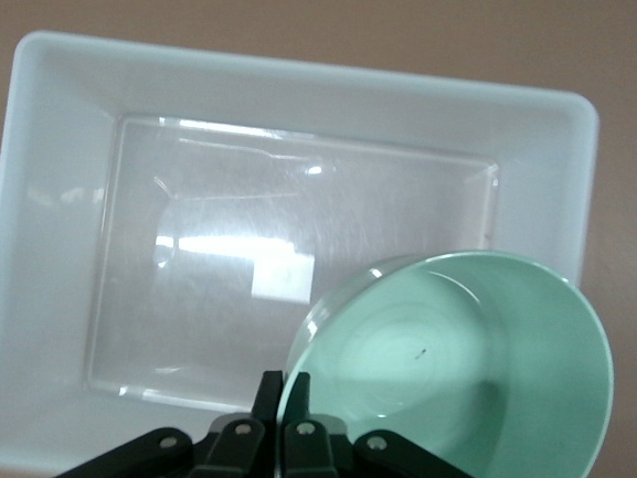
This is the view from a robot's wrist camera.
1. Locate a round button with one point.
no round button in this image
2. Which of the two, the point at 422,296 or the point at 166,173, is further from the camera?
the point at 166,173
